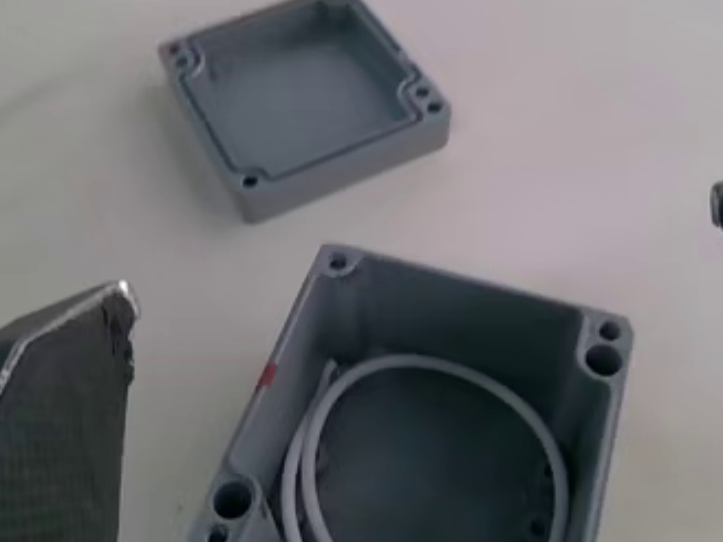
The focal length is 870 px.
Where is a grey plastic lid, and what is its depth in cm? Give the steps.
Position in the image: (305, 100)
Edge pixels: (198, 138), (404, 55)
Span in the image = √((404 - 198)² + (138 - 55)²) = 222 px
Actual span ≈ 7.1 cm
Distance from the camera = focal length · actual span / span in the image = 870 · 7.1 / 222 = 27.8 cm
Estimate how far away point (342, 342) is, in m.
0.199
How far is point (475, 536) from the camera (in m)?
0.187
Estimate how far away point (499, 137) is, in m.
0.275
